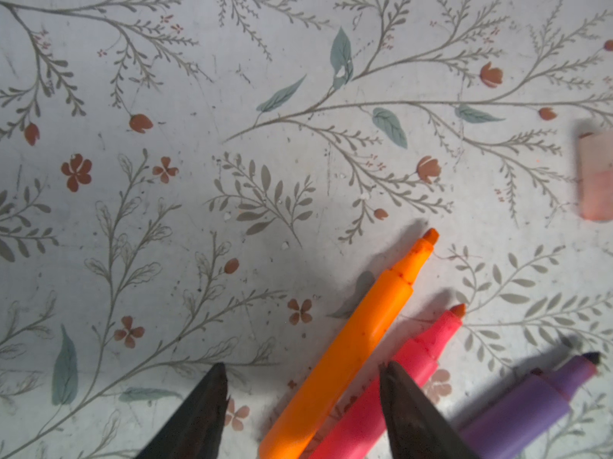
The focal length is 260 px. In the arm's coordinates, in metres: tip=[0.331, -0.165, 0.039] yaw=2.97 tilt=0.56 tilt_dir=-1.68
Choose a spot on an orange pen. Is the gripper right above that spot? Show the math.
Orange pen: pixel (302, 418)
Going straight down, the gripper lands at: (304, 351)
Gap right in the picture ≈ -0.001 m
Gap up in the picture ≈ -0.023 m
Picture right, in the arm's axes = (cos(yaw), sin(yaw)) = (cos(2.97), sin(2.97)) = (-0.985, 0.171)
Picture up, in the arm's axes = (-sin(yaw), cos(yaw)) = (-0.171, -0.985)
Move = gap right × picture right + gap up × picture up = -0.001 × (-0.985, 0.171) + (-0.023) × (-0.171, -0.985) = (0.005, 0.022) m
Target = tip + move = (0.331, -0.165) + (0.005, 0.022) = (0.336, -0.143) m
Distance to move = √(0.005² + 0.022²) = 0.023 m
Lined up (within 0.02 m)? 0.023 ≥ 0.02, so no
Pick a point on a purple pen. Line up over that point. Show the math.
Purple pen: pixel (535, 405)
Going straight down, the gripper lands at: (304, 351)
Gap right in the picture ≈ 0.095 m
Gap up in the picture ≈ -0.017 m
Picture right, in the arm's axes = (cos(yaw), sin(yaw)) = (cos(2.97), sin(2.97)) = (-0.985, 0.171)
Picture up, in the arm's axes = (-sin(yaw), cos(yaw)) = (-0.171, -0.985)
Move = gap right × picture right + gap up × picture up = 0.095 × (-0.985, 0.171) + (-0.017) × (-0.171, -0.985) = (-0.091, 0.033) m
Target = tip + move = (0.331, -0.165) + (-0.091, 0.033) = (0.240, -0.132) m
Distance to move = √((-0.091)² + 0.033²) = 0.097 m
Already lined up (within 0.02 m)? 0.097 ≥ 0.02, so no
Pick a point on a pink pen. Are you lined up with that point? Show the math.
Pink pen: pixel (358, 429)
Going straight down, the gripper lands at: (304, 351)
Gap right in the picture ≈ 0.023 m
Gap up in the picture ≈ -0.027 m
Picture right, in the arm's axes = (cos(yaw), sin(yaw)) = (cos(2.97), sin(2.97)) = (-0.985, 0.171)
Picture up, in the arm's axes = (-sin(yaw), cos(yaw)) = (-0.171, -0.985)
Move = gap right × picture right + gap up × picture up = 0.023 × (-0.985, 0.171) + (-0.027) × (-0.171, -0.985) = (-0.018, 0.031) m
Target = tip + move = (0.331, -0.165) + (-0.018, 0.031) = (0.313, -0.134) m
Distance to move = √((-0.018)² + 0.031²) = 0.036 m
Lined up (within 0.02 m)? 0.036 ≥ 0.02, so no
